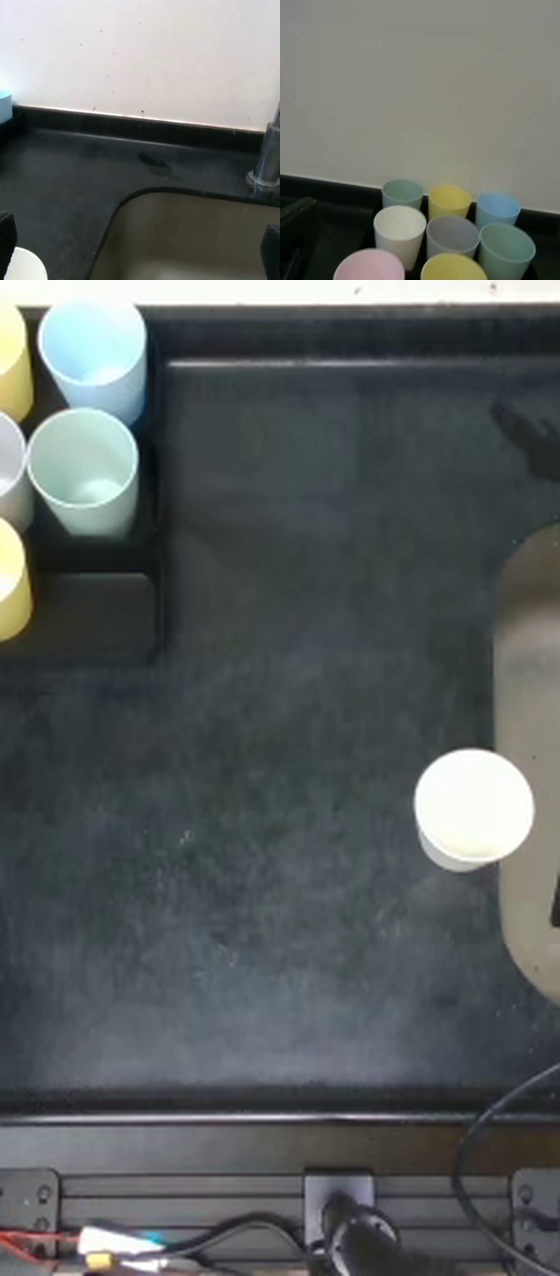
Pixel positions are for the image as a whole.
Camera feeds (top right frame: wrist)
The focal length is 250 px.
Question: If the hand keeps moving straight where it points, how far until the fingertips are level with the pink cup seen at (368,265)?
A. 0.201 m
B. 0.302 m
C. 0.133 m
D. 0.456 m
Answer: C. 0.133 m

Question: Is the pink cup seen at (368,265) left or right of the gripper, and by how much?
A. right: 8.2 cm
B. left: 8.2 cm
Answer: B. left: 8.2 cm

